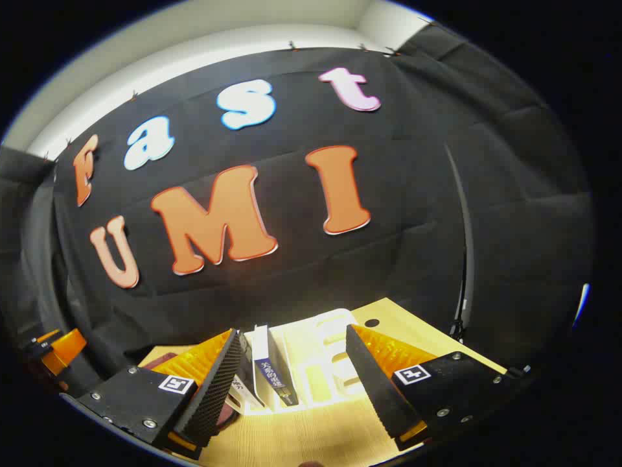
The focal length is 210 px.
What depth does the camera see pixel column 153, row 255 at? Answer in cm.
It's roughly 54.8 cm from the lens.
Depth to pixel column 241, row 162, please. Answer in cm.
56.0 cm.
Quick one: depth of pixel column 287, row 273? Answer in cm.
Its depth is about 66.3 cm.
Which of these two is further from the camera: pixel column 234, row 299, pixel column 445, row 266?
Pixel column 445, row 266 lies farther out.
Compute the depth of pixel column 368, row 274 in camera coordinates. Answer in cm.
I'd say 75.8 cm.
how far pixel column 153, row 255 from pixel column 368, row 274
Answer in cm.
Around 78.2 cm, point to point.
